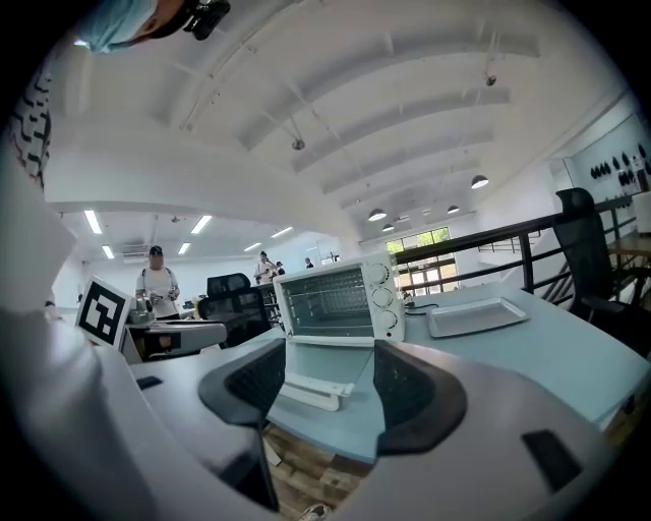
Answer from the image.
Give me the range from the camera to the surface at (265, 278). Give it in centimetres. The surface at (265, 278) lies at roughly 358.5 cm from the camera.
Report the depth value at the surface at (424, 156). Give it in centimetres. The surface at (424, 156) sits 314.8 cm from the camera.
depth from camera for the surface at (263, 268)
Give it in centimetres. The camera sees the surface at (263, 268) at a depth of 365.0 cm.
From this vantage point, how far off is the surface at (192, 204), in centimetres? Along the camera's viewing axis, the surface at (192, 204) is 156.6 cm out.
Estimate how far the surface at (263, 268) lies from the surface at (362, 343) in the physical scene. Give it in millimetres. The segment joining the surface at (362, 343) and the surface at (263, 268) has a length of 3672 mm.
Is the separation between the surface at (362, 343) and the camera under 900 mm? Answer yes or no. yes
